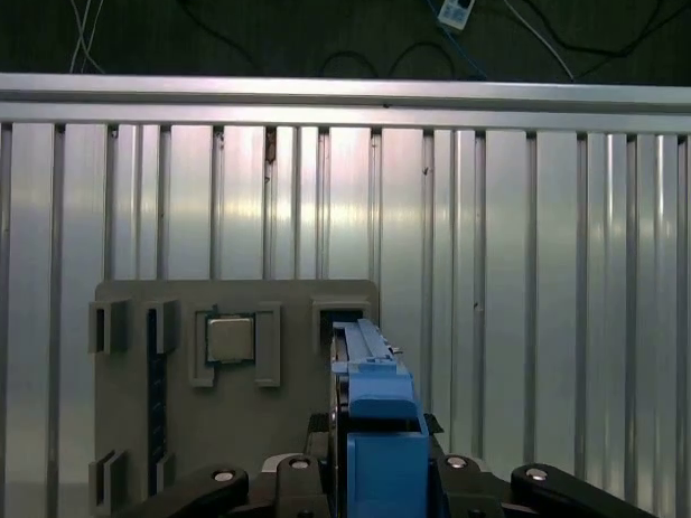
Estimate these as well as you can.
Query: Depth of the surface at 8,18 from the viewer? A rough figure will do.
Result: 118 centimeters
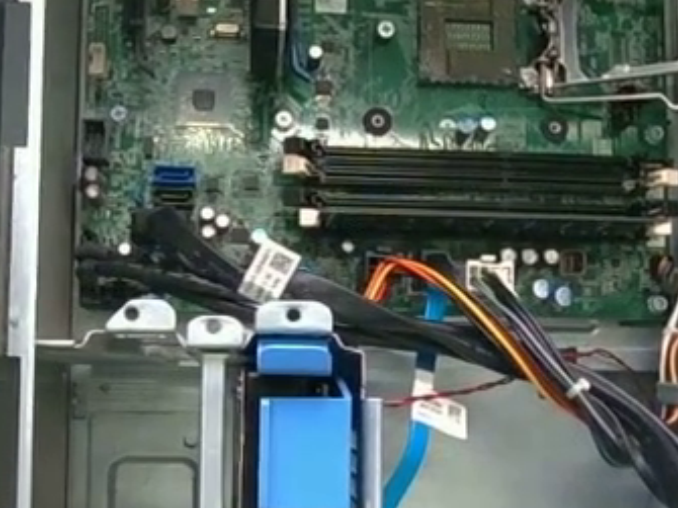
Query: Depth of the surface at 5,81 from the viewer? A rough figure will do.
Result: 17 centimeters
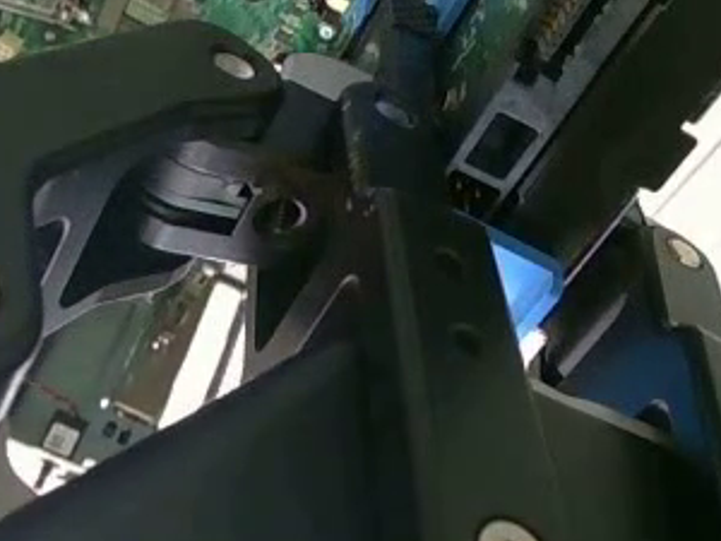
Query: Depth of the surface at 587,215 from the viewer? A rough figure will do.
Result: 13 centimeters
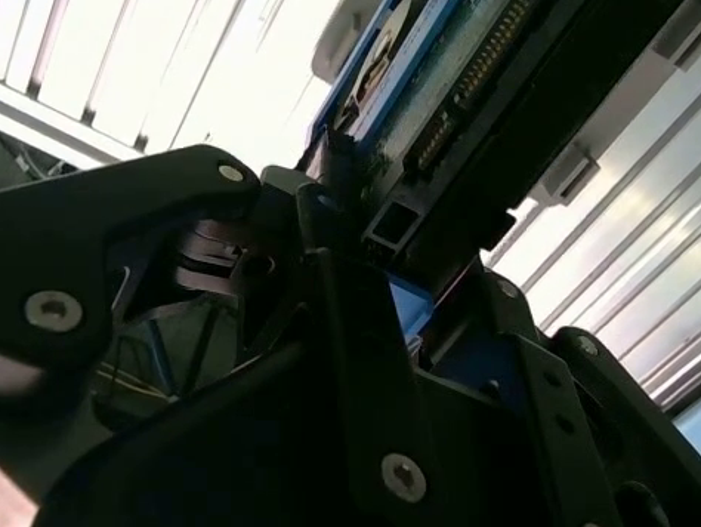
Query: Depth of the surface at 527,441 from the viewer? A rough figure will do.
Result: 9 centimeters
